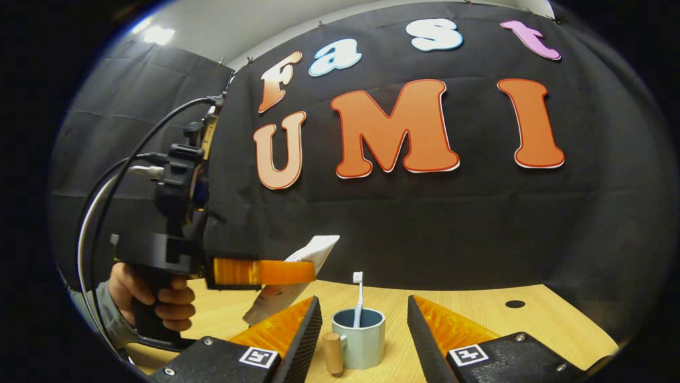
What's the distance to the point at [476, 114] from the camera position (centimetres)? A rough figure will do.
44 cm.
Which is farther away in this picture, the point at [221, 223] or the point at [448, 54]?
The point at [221, 223].
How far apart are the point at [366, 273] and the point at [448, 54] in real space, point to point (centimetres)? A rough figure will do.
82 cm.
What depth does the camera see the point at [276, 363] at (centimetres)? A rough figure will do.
6 cm.
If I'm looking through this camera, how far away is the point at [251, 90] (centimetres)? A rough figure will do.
89 cm.
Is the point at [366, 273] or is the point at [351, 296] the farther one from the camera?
The point at [366, 273].
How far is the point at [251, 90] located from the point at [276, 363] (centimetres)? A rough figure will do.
113 cm.
